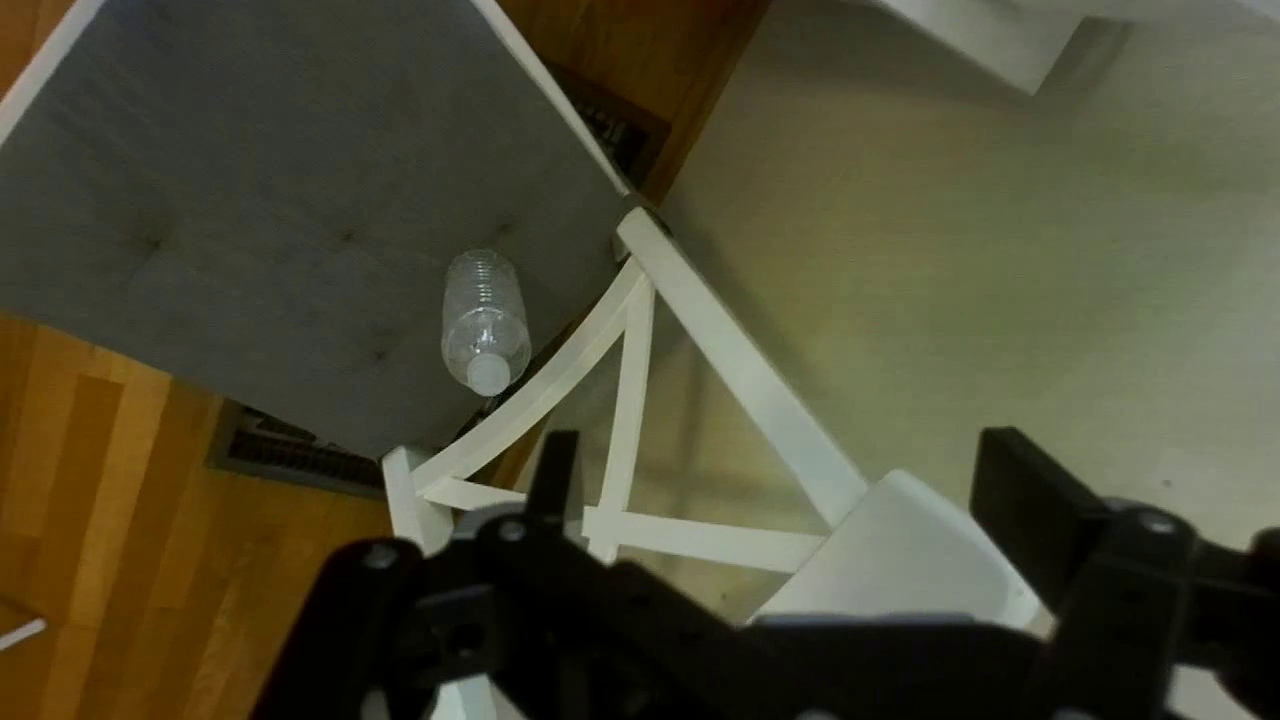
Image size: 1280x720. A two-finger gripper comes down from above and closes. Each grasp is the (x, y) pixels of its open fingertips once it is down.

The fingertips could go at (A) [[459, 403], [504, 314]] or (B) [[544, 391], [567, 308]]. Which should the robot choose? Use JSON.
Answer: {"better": "A", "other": "misses"}

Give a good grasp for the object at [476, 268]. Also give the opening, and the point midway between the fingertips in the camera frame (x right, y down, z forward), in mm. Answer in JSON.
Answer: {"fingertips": [[425, 342], [548, 349]], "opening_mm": 84, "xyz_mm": [-108, -13, 508]}

